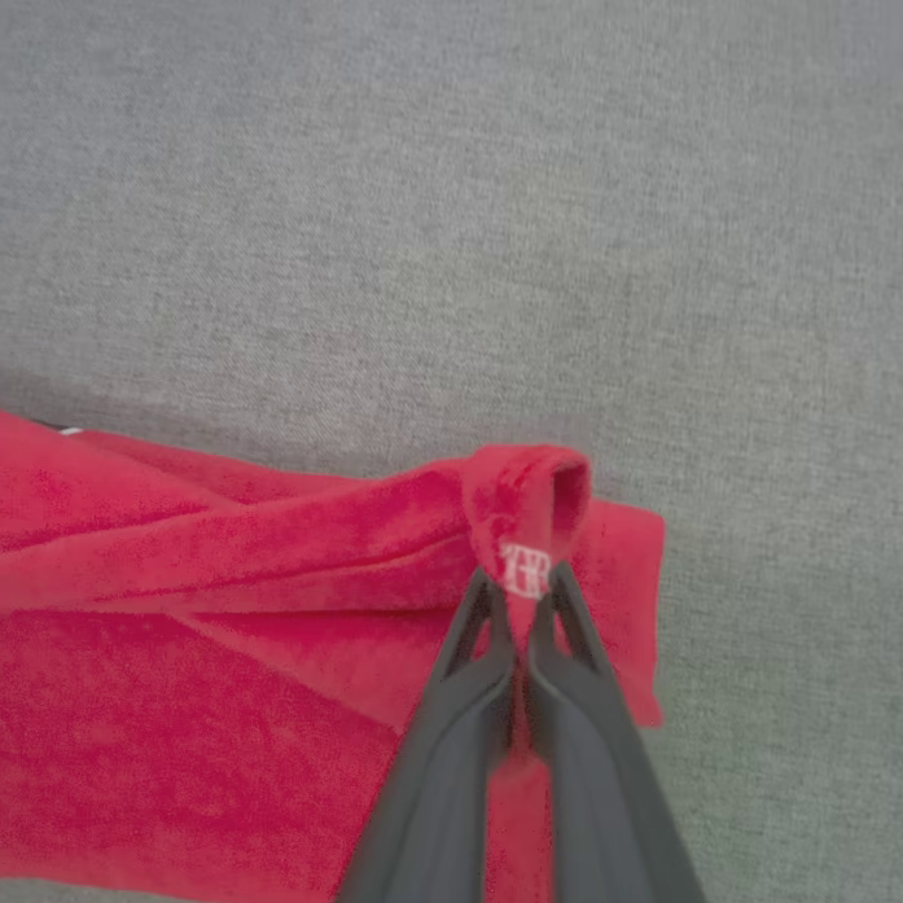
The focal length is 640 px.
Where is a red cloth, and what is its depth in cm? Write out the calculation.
Position in the image: (60, 648)
Edge pixels: (113, 887), (178, 450)
Size in the image = sqrt((178 - 113)**2 + (887 - 450)**2) = 442 px
Physical size ~ 10.6 cm
Distance = focal length * physical size / size in the image = 640 * 10.6 / 442 = 15.3 cm
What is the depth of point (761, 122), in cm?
20.2
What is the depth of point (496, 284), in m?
0.182
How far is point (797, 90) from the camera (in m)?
0.207
